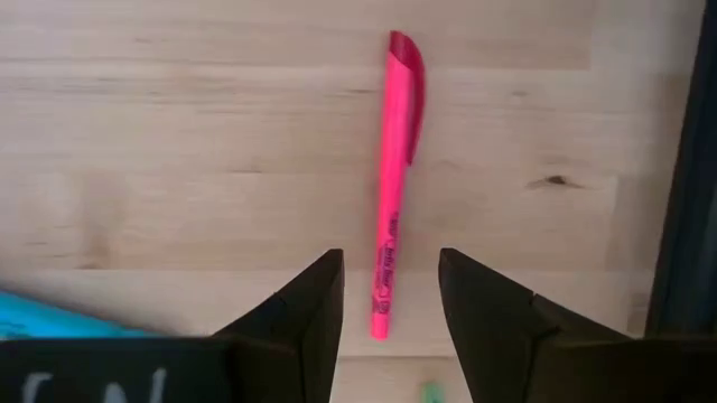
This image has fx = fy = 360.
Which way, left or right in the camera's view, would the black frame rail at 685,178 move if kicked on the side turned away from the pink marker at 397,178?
left

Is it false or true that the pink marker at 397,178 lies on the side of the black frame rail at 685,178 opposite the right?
true

